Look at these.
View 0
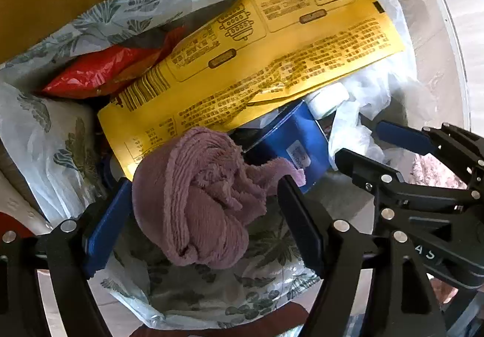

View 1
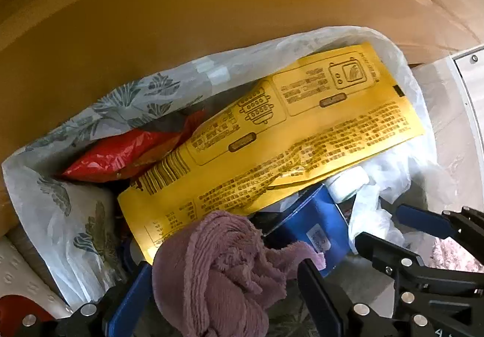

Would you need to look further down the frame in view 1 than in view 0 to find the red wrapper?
Yes.

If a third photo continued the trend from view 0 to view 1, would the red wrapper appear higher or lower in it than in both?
Lower.

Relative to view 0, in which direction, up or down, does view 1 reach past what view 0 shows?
Up.

